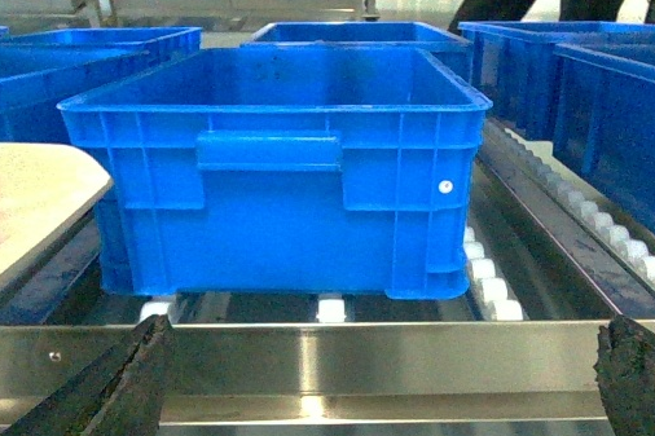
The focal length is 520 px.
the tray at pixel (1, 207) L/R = left
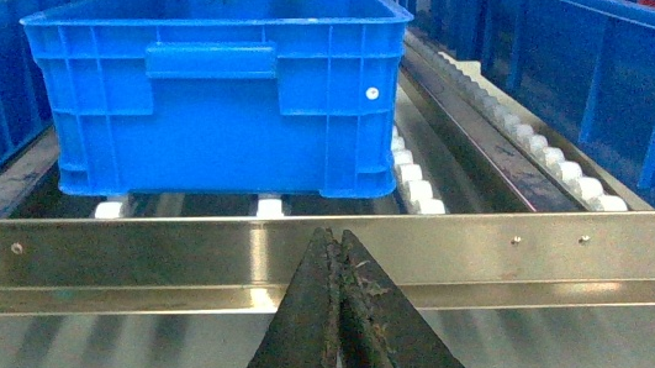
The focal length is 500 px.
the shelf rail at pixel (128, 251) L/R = left
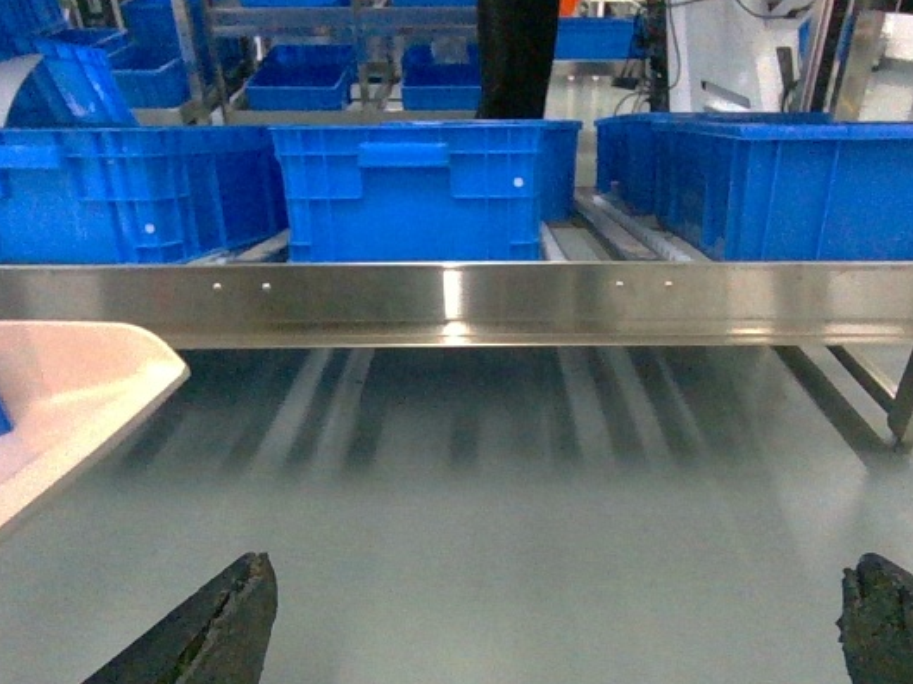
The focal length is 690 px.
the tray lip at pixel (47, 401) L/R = left
